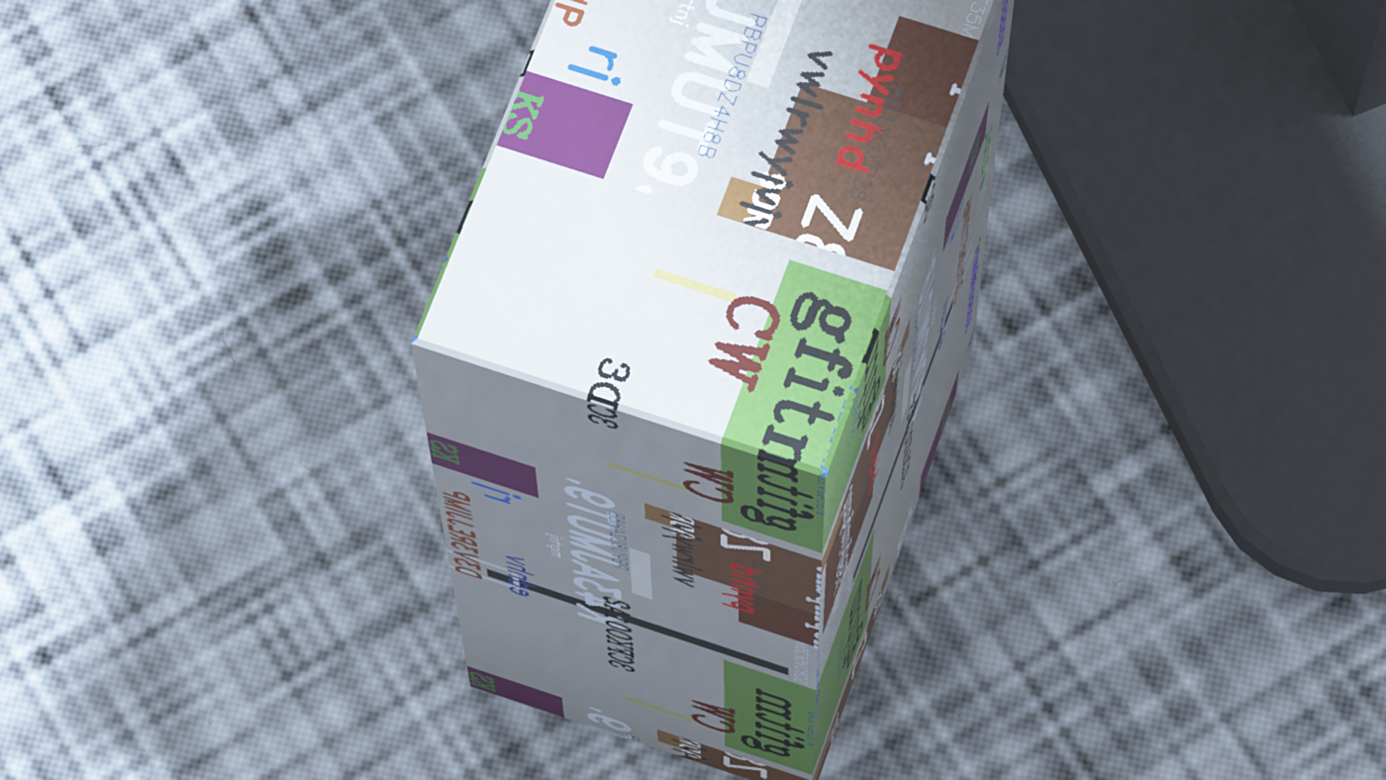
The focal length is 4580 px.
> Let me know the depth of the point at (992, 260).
832 mm
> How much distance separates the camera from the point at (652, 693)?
769 mm
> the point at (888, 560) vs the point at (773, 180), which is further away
the point at (888, 560)
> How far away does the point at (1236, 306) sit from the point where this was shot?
817 mm
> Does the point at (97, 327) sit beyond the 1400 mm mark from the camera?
no
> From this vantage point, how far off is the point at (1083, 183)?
827 mm
